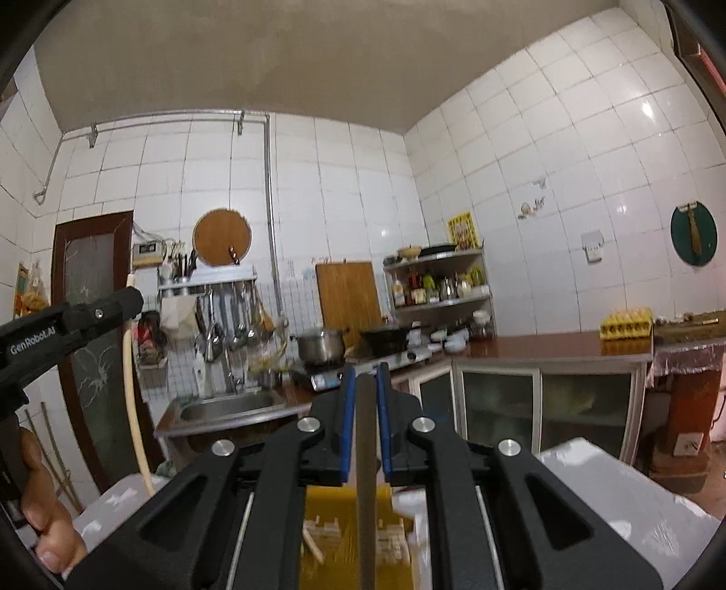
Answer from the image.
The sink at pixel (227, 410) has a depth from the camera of 1.03 meters.
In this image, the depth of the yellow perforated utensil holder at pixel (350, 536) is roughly 0.23 meters.
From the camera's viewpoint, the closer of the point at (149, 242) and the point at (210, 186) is the point at (149, 242).
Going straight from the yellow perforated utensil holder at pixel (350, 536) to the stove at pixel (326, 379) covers 0.99 meters.
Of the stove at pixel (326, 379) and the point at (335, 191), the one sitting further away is the point at (335, 191).
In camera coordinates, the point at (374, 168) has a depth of 2.18 meters.
